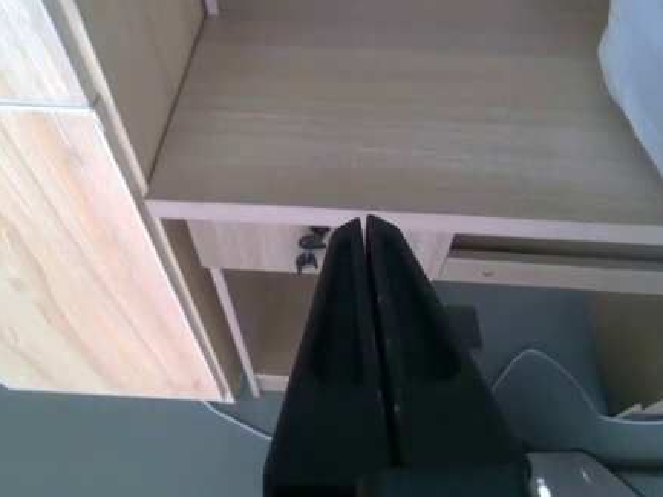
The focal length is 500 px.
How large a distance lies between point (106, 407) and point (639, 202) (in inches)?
40.55

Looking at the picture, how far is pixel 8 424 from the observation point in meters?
1.020

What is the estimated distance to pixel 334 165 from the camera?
20.02 inches

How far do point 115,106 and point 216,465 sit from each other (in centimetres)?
80.3

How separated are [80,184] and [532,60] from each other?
53.8 centimetres

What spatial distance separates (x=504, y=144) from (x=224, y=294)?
0.400 metres

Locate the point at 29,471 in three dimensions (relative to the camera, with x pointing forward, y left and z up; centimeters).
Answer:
(96.8, 60.4, -44.8)

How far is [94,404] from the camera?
41.38 inches

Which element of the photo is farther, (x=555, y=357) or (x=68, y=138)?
(x=555, y=357)

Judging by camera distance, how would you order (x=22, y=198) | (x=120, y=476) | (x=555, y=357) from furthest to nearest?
(x=555, y=357) → (x=120, y=476) → (x=22, y=198)

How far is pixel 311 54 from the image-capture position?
616 millimetres

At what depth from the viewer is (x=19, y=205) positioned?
1.588ft

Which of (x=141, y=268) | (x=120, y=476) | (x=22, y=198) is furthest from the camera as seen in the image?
(x=120, y=476)

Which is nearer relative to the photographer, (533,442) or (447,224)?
(447,224)

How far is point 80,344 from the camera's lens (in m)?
0.759

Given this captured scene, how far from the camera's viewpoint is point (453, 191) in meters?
0.496

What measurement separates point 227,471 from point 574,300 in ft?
2.907

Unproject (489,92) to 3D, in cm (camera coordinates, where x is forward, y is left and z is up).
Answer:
(58.9, -18.2, 18.1)

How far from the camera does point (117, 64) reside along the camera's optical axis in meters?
0.403

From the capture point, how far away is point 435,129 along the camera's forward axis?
548 mm

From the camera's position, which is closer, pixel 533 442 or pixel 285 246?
pixel 285 246

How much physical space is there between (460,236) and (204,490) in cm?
74.0

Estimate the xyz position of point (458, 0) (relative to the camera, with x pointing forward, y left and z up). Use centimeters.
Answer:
(70.6, -17.6, 34.5)
